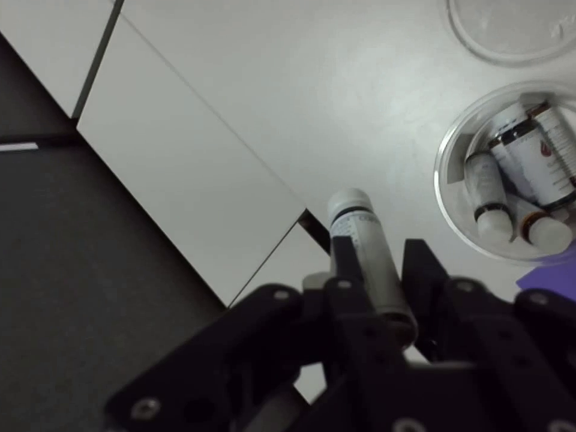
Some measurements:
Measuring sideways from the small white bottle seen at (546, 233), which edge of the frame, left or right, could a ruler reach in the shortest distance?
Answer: right
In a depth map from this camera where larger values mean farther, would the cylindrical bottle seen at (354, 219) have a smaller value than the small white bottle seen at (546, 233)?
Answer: yes
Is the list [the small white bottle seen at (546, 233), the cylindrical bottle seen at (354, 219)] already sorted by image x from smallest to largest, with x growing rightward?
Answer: no
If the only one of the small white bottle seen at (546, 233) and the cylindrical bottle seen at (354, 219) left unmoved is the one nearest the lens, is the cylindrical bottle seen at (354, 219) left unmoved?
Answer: yes
